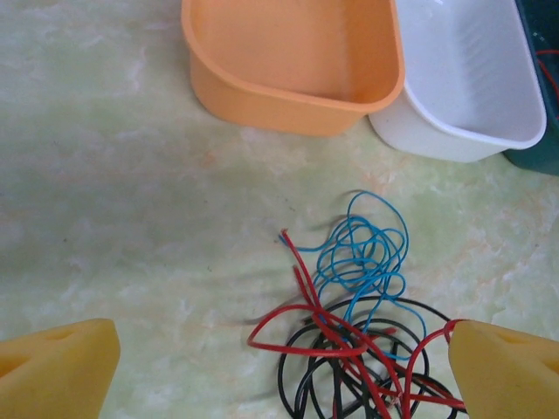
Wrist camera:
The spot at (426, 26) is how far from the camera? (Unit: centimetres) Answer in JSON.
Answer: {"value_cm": 39.3}
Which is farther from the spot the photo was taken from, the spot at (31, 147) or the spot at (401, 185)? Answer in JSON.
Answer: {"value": "spot at (401, 185)"}
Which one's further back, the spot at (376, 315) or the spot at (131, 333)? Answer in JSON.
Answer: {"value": "spot at (376, 315)"}
